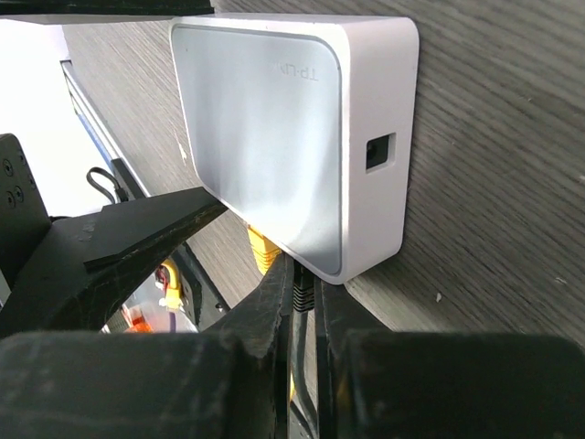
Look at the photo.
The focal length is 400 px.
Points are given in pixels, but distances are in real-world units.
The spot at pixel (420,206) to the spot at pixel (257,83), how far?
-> 2 inches
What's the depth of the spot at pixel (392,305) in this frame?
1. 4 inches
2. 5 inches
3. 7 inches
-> 2.
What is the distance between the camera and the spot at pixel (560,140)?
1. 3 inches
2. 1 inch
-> 1.
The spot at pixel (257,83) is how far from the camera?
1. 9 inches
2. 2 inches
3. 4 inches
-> 3.
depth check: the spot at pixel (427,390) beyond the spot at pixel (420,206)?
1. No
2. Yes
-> 1.
